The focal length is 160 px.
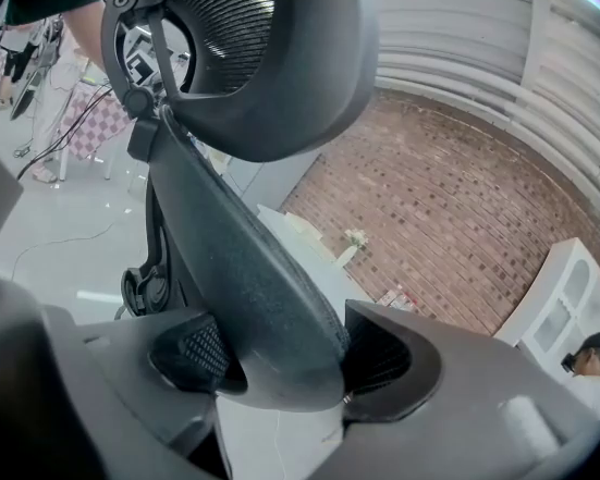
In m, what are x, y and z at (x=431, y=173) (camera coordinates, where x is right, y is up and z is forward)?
(1.068, 0.507, 1.060)

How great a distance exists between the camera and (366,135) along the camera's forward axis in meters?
1.421

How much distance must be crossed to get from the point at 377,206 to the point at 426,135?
0.810 m

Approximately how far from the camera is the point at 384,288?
118.7 cm

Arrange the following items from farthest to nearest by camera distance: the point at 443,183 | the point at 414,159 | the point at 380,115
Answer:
the point at 380,115 > the point at 414,159 > the point at 443,183

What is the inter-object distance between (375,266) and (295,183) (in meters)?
1.202

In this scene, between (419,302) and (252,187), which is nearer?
(419,302)

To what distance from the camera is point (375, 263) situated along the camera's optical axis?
1262mm

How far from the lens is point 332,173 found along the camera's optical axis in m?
1.603

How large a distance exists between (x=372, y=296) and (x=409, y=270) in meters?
0.345

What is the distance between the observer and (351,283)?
1.226m

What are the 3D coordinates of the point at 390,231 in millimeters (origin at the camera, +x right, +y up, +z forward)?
(720, 59, 1224)

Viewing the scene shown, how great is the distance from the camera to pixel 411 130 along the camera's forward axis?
1.163 m

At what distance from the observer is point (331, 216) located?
5.071 ft

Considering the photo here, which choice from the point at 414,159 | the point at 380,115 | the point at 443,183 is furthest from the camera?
the point at 380,115

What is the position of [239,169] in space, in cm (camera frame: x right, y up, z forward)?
(-63.8, 73.3, 155.5)

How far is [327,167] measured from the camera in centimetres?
165.2

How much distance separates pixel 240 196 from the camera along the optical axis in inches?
58.65

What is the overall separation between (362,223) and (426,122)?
1154 millimetres

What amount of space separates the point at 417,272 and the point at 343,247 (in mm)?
628

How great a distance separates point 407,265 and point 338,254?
0.579 meters

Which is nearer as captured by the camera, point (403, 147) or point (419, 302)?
point (419, 302)

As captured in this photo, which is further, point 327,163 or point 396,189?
point 327,163
